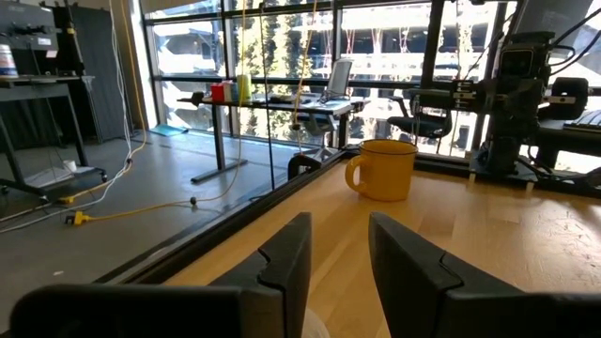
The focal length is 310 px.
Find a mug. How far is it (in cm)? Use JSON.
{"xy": [385, 161], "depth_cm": 54.2}
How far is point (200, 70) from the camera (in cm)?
421.4
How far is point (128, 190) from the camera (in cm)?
271.9
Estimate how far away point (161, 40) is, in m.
4.350
